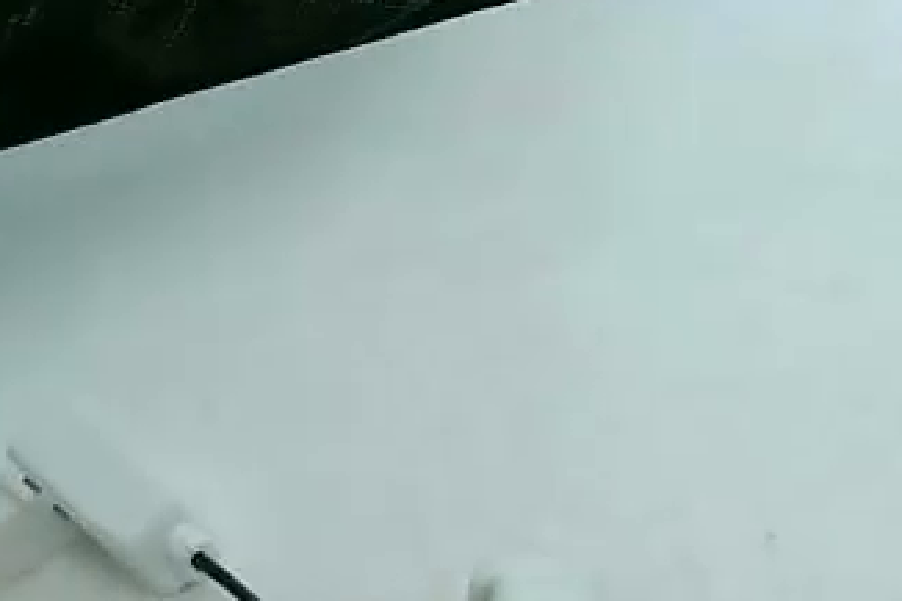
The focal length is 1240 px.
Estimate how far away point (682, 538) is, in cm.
27.6
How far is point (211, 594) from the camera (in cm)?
29.3
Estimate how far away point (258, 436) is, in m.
0.321
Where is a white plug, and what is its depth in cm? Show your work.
Position in the image: (67, 463)
Edge pixels: (31, 431), (198, 576)
Size in pixels = √((198 - 31)² + (576 - 431)²) = 221 px
Real size ≈ 5.3 cm
Depth = focal length · real size / size in pixels = 1240 · 5.3 / 221 = 29.7 cm
